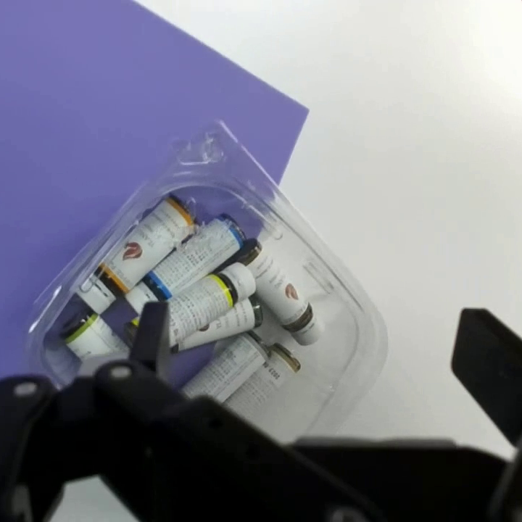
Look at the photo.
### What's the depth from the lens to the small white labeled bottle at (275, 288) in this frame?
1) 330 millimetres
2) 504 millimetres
1

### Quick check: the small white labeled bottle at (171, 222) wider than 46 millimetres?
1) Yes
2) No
2

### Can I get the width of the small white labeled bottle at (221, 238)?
21 millimetres

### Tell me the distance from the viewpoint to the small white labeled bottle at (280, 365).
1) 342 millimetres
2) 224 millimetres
1

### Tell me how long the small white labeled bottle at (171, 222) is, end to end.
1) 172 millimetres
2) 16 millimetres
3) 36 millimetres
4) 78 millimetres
4

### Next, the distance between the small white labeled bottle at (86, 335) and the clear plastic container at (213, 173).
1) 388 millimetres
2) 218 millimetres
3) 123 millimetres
3

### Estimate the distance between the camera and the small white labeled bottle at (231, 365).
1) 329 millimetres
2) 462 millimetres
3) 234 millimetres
1

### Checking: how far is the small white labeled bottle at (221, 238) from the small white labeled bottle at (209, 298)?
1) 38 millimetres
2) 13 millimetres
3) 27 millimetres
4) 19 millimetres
1

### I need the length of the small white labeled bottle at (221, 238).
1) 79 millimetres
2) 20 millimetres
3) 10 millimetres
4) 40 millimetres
1

